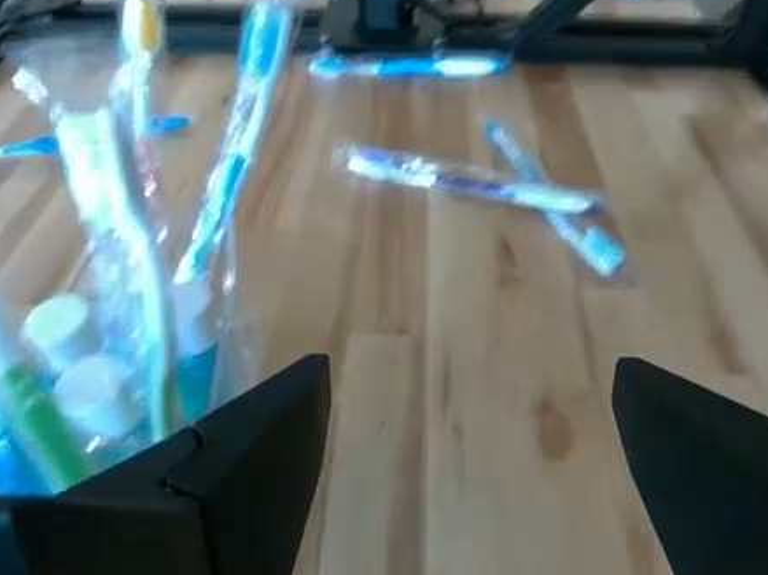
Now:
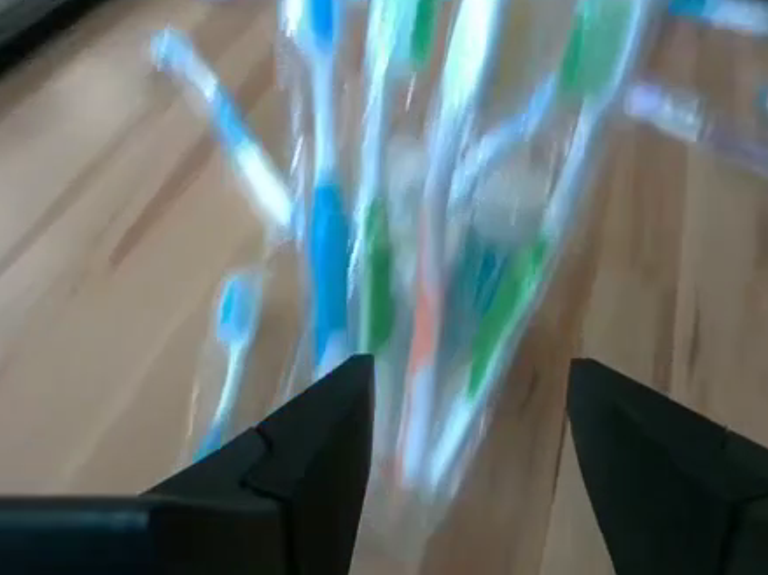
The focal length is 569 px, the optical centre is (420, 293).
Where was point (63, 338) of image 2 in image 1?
out of view
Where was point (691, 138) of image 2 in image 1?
[429, 186]
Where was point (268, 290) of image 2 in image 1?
hidden
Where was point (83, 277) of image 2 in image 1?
out of view
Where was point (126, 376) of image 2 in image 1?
out of view
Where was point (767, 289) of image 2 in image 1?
[508, 307]
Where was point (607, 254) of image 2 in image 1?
[357, 319]
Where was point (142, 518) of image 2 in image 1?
on the gripper
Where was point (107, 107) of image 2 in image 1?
out of view
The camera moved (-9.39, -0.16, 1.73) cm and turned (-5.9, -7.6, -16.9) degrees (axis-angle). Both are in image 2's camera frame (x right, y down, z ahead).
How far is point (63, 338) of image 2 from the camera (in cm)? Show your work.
Same point in image 1: out of view, so can't triangulate
Depth ≈ 24.2 cm
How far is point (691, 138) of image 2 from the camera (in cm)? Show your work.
Same point in image 1: (429, 186)
Lens distortion: small
With the camera's turn undone = (429, 186) rotated by (5.9, 7.6, 16.9) degrees = (546, 142)
Disparity in x = 546 - 691 = -145 px
Pixels from centre = 546 - 420 = 126 px
Depth = (focal length × move right - pixels from centre × move ahead) / disparity = (569 × (-9.39) - 126 × 1.73) / (-145) = (-5342.91 - 217.98) / (-145) = -5560.89 / (-145) = 38.4 cm
